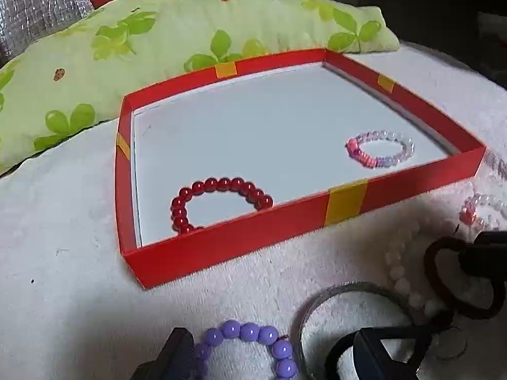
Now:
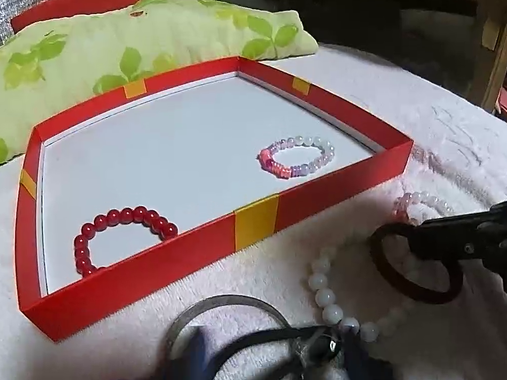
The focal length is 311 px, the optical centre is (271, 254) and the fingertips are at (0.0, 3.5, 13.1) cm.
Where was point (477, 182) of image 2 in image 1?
out of view
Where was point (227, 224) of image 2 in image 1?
[320, 201]
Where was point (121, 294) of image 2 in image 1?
[215, 252]
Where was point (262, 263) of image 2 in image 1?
[345, 239]
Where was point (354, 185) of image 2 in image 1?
[431, 181]
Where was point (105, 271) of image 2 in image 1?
[202, 231]
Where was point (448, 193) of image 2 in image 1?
out of view
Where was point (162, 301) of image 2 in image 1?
[254, 262]
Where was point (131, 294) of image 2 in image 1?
[225, 253]
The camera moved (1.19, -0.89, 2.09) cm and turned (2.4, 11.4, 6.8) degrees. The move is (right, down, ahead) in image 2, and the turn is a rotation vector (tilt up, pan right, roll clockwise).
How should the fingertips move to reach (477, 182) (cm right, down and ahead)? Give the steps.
Match in image 1: out of view, so can't triangulate
Estimated depth ≈ 21.7 cm
Right of the camera ≈ 17.6 cm
Down from the camera ≈ -6.1 cm
From the fingertips = (right, down, depth) − fingertips = (17.6, -6.1, 21.7) − (0.0, 3.5, 13.1) = (17.6, -9.6, 8.6) cm
Between the fingers? no
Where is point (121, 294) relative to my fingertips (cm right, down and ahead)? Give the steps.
Match in image 1: (215, 252)
Lens distortion: too large to triangulate
Estimated depth ≈ 13.7 cm
Right of the camera ≈ -7.2 cm
Down from the camera ≈ 1.9 cm
From the fingertips = (right, down, depth) − fingertips = (-7.2, 1.9, 13.7) − (0.0, 3.5, 13.1) = (-7.2, -1.6, 0.6) cm
Between the fingers? no
